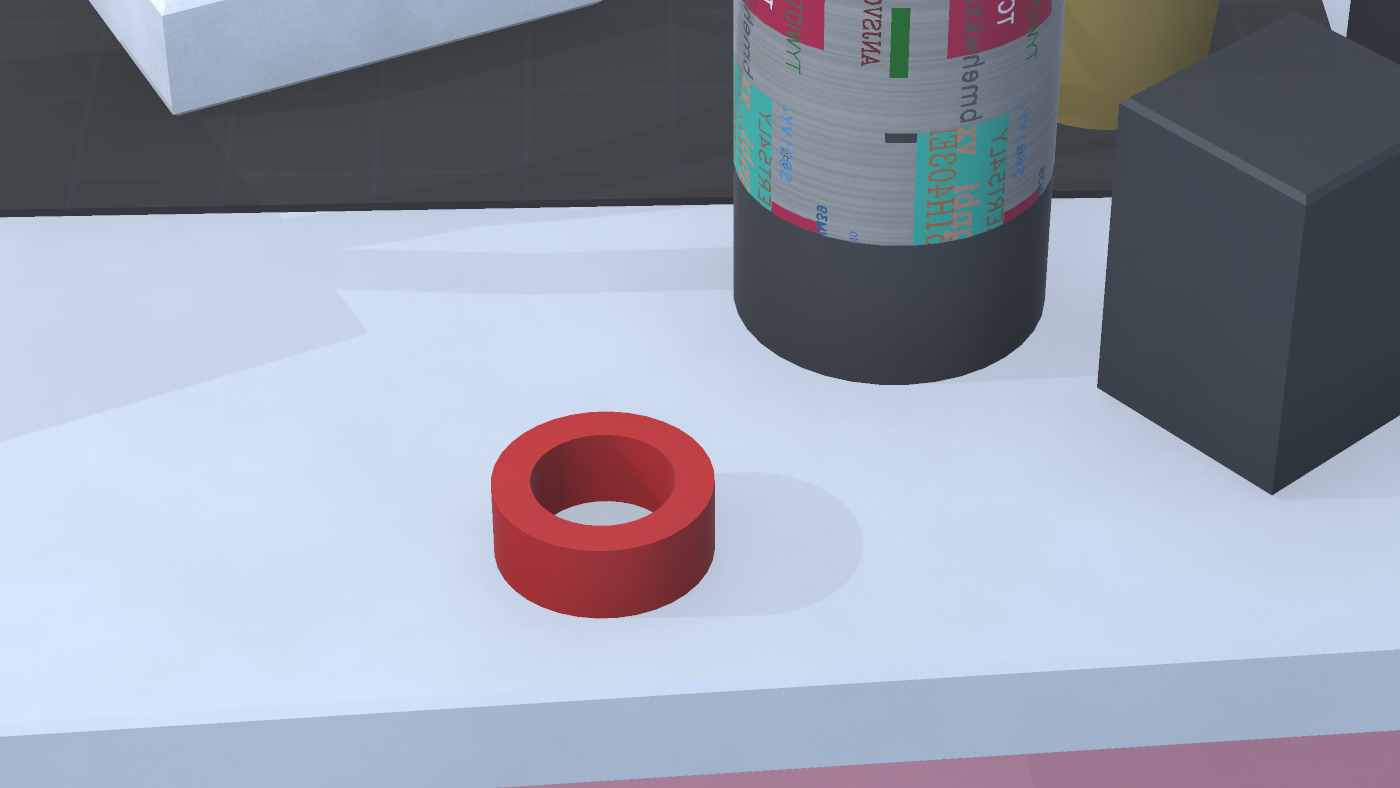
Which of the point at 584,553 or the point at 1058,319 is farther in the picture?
the point at 1058,319

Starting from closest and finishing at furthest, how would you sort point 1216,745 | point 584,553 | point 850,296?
point 584,553 < point 850,296 < point 1216,745

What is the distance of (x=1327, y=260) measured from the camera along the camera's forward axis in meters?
0.783

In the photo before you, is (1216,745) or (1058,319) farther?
(1216,745)

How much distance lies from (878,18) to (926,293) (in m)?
0.075

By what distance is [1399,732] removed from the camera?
6.350 ft

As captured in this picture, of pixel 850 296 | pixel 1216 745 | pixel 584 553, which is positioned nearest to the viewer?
pixel 584 553

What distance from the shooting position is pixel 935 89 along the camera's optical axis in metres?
0.802

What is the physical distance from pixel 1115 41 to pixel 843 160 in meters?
0.128

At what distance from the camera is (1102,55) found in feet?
3.009

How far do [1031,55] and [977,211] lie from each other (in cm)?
3.9

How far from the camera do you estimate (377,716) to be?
0.764 m

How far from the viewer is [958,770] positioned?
1913 mm

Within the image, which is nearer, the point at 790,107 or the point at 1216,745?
the point at 790,107

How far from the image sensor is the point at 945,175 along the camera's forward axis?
816 mm

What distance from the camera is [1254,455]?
814 mm

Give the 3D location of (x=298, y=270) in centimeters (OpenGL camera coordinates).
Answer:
(-9.9, 3.0, -88.9)

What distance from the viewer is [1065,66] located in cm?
92.3

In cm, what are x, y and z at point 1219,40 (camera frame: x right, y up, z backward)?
(13.9, 9.5, -96.8)

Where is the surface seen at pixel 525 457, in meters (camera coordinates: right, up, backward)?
(-0.039, -0.014, -0.798)

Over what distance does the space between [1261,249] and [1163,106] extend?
39 millimetres

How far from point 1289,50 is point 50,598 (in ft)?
0.991

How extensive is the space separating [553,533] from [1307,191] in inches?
6.97
